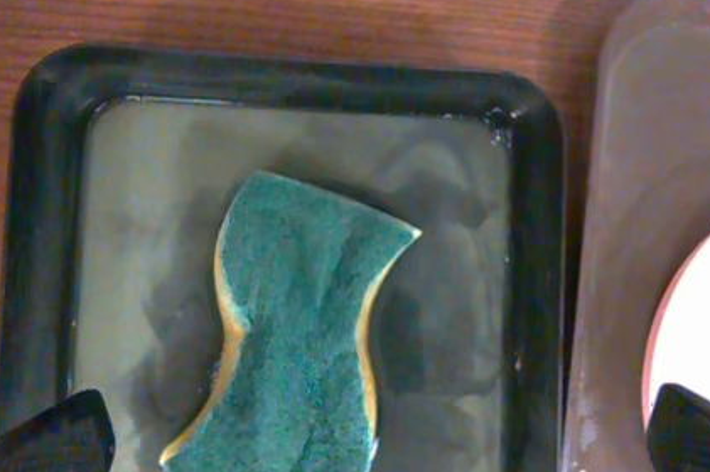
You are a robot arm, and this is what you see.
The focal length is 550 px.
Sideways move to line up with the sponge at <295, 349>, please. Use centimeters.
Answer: left 3.0
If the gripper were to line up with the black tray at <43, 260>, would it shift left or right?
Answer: left
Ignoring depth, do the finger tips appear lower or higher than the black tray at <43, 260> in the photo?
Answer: lower
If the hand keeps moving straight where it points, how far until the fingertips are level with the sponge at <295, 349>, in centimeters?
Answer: 8.4
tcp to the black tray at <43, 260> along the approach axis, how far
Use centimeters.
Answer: 9.8
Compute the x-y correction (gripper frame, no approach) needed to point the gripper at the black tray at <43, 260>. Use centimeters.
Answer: left 12.1, then down 2.5
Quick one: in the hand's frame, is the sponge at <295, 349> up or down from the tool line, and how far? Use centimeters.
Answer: down 5.3
